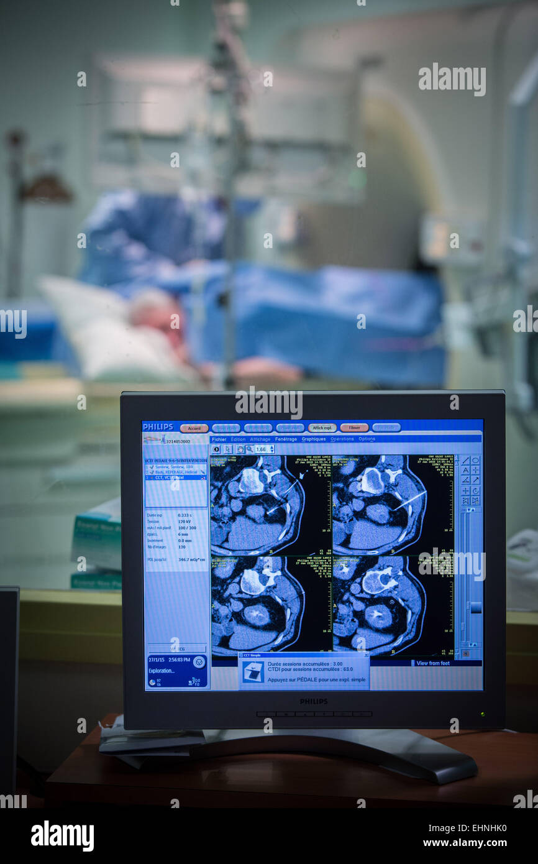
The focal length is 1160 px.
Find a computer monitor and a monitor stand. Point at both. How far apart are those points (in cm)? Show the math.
Computer monitor: at (312, 559), depth ~ 133.3 cm
Monitor stand: at (346, 744), depth ~ 136.9 cm
Gap in the image plane ~ 22.8 cm
Depth gap = 136.9 - 133.3 = 3.6 cm
Distance = sqrt(gap in the image plane**2 + depth gap**2) = sqrt(22.8**2 + 3.6**2) = 23.1 cm
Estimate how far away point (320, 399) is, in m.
1.324
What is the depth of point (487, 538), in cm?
132.4
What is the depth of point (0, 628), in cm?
133.8
